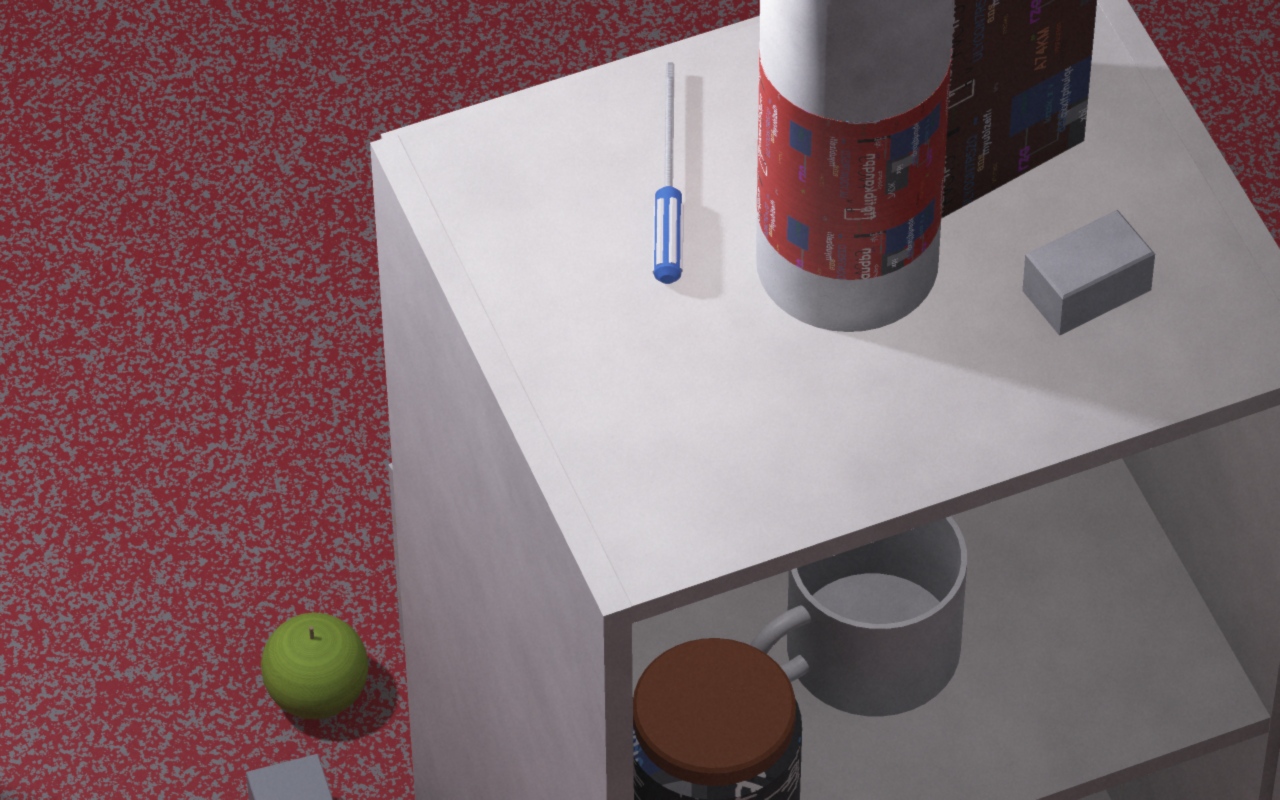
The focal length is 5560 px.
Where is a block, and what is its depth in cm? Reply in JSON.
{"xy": [1088, 272], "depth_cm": 262.7}
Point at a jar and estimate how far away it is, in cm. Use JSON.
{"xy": [716, 725], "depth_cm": 273.9}
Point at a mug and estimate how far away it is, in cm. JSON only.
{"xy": [877, 621], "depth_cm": 289.3}
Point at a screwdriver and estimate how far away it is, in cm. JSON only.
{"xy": [668, 204], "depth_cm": 267.4}
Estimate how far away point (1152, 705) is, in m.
2.865
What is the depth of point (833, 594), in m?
2.903
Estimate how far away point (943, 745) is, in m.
2.850
